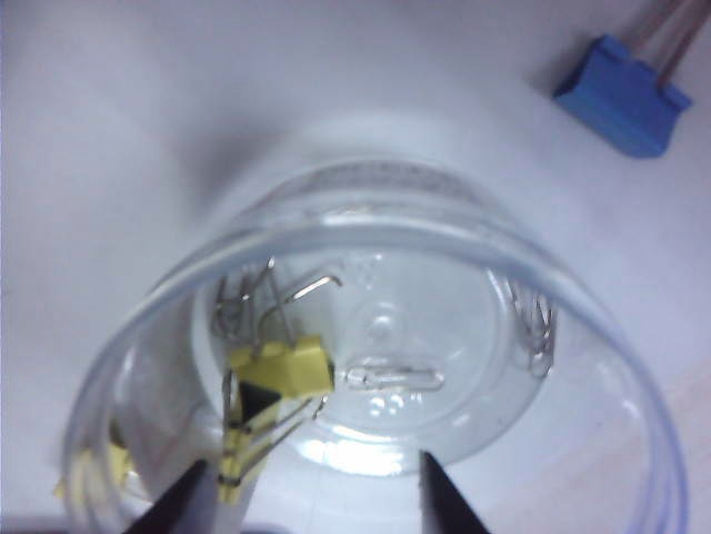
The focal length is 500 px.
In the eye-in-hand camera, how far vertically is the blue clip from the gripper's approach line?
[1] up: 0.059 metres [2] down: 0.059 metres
1
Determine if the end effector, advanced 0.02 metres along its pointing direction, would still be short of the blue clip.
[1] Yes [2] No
1
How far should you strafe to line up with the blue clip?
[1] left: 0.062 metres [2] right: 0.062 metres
2
